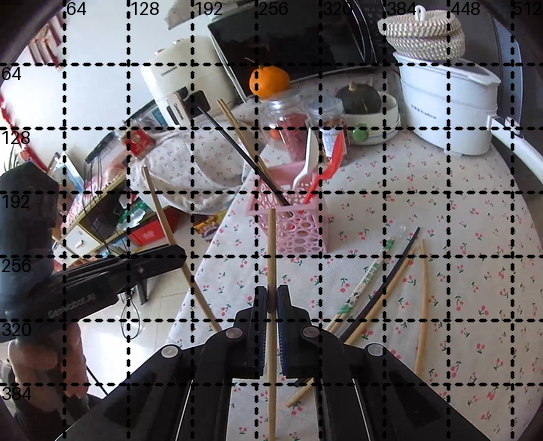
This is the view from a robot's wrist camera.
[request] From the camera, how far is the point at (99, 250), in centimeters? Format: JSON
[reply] {"result_cm": 90.7}
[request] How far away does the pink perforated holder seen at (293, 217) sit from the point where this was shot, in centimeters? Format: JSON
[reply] {"result_cm": 21.3}
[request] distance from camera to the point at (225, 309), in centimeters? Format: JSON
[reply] {"result_cm": 27.1}
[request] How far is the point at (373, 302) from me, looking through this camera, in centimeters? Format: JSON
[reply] {"result_cm": 20.5}
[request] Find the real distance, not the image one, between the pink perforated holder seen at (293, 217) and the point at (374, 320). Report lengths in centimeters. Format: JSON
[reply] {"result_cm": 14.3}
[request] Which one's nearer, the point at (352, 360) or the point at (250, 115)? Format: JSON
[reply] {"result": "point at (352, 360)"}
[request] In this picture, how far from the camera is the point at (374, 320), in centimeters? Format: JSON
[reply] {"result_cm": 19.5}
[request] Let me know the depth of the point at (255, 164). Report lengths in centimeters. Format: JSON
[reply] {"result_cm": 23.9}
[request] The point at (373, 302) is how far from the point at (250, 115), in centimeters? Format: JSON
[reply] {"result_cm": 53.5}
